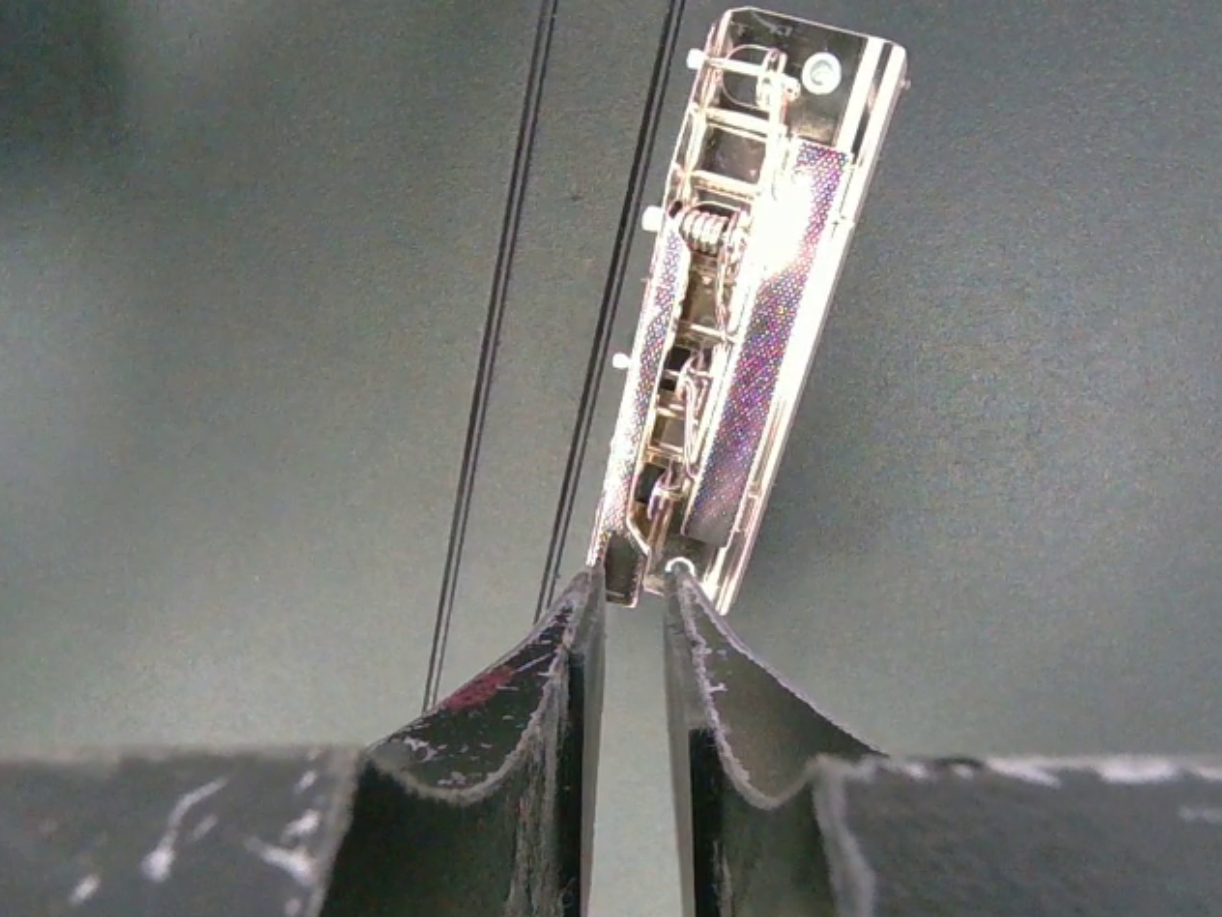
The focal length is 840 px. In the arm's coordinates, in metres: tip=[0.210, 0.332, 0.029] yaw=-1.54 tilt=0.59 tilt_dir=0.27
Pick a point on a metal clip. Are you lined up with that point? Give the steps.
Metal clip: pixel (801, 82)
Going straight down, the gripper lands at: (641, 566)
Offset right in the picture ~ 0.025 m
Offset up in the picture ~ 0.082 m
Picture right, in the arm's axes = (cos(yaw), sin(yaw)) = (cos(-1.54), sin(-1.54)) = (0.031, -1.000)
Picture up, in the arm's axes = (-sin(yaw), cos(yaw)) = (1.000, 0.031)
Move = offset right * picture right + offset up * picture up = 0.025 * (0.031, -1.000) + 0.082 * (1.000, 0.031) = (0.083, -0.022) m
Target = tip + move = (0.210, 0.332) + (0.083, -0.022) = (0.293, 0.310) m
Length of the move = sqrt(0.083**2 + (-0.022)**2) = 0.086 m
Lined up (within 0.02 m)? 0.086 >= 0.02, so no
